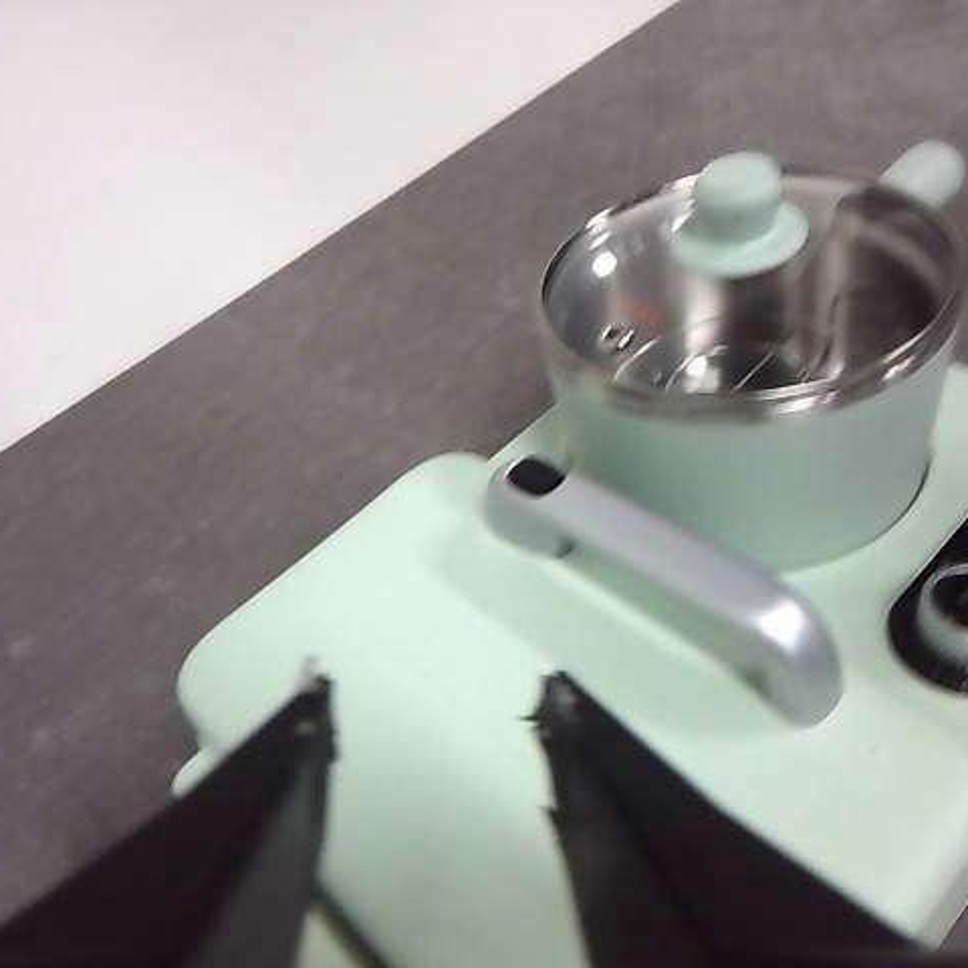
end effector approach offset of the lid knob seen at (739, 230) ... 23.9 centimeters
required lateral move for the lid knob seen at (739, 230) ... Right
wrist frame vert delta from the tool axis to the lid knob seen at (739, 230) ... 4.1 centimeters up
